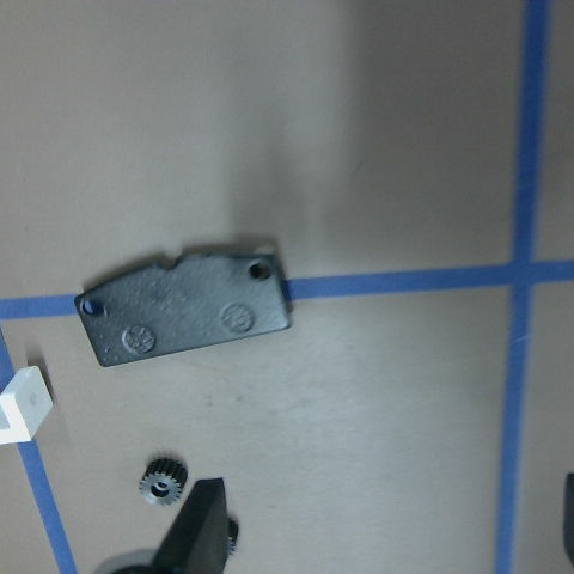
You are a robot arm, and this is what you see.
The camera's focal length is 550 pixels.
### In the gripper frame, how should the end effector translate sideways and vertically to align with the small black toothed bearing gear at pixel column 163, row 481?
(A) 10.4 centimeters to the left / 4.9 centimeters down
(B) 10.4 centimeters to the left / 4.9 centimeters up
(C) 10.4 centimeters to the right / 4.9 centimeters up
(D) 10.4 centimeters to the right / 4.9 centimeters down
(A)

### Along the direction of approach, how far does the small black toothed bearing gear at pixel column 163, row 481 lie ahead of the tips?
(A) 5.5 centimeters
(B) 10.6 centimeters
(B)

